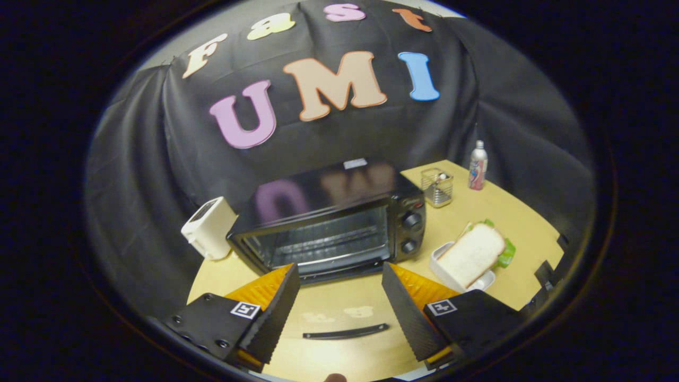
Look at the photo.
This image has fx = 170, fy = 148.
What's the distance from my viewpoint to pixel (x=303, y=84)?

about 51 centimeters

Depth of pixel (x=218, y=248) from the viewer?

about 43 centimeters

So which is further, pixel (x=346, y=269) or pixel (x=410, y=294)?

pixel (x=346, y=269)

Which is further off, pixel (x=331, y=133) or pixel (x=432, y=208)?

pixel (x=331, y=133)

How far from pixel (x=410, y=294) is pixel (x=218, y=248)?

about 57 centimeters

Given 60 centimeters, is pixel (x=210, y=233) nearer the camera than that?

yes

